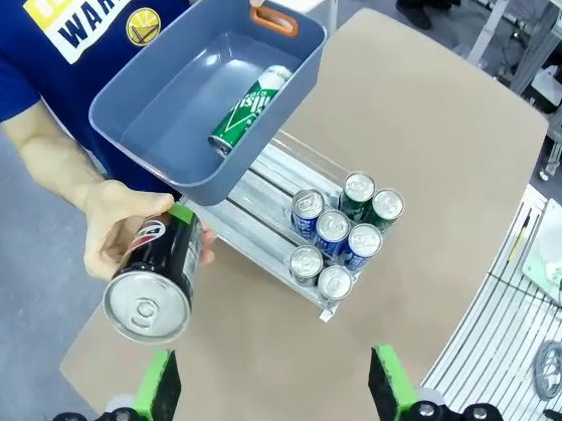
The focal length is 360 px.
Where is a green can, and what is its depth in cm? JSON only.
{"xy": [227, 134], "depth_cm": 40.1}
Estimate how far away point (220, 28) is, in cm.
47.6
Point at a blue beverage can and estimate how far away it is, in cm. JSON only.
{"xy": [364, 243], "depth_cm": 53.4}
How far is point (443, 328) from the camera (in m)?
0.63
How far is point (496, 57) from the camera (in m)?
1.82
